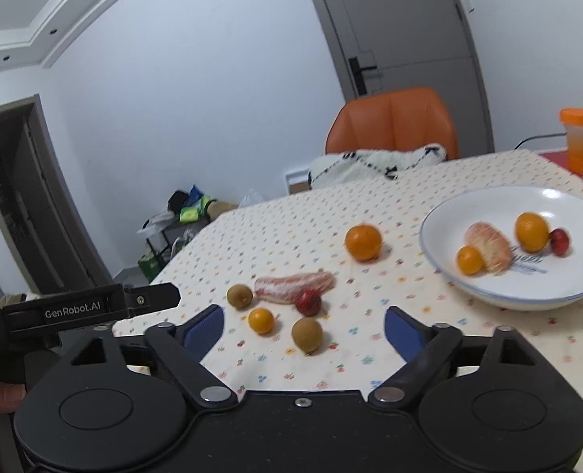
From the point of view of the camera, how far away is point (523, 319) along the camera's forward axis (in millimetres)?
165

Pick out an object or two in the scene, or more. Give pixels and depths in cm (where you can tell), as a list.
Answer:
- orange [363,243]: 30.3 cm
- kumquat [261,321]: 25.5 cm
- bowl [493,293]
- red fruit [307,301]: 25.7 cm

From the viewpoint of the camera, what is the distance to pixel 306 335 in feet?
0.720

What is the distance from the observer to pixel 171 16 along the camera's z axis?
1.470 metres

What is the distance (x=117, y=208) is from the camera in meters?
2.257

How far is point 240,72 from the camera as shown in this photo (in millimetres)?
1614

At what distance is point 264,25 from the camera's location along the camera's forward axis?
57.08 inches

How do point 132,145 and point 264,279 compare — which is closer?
point 264,279

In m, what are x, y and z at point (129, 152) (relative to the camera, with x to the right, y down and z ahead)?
(-1.266, -0.652, 1.994)

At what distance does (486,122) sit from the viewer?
1.437 m

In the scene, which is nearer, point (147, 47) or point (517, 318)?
point (517, 318)

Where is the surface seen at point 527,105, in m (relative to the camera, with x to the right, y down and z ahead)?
(1.085, -0.617, 0.939)

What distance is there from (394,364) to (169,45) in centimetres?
216.4

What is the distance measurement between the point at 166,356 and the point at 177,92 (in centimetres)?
207.4

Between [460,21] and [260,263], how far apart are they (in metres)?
1.851

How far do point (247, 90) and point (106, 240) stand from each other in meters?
1.939

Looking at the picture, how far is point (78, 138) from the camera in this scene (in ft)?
6.586

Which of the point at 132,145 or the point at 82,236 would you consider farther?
the point at 82,236
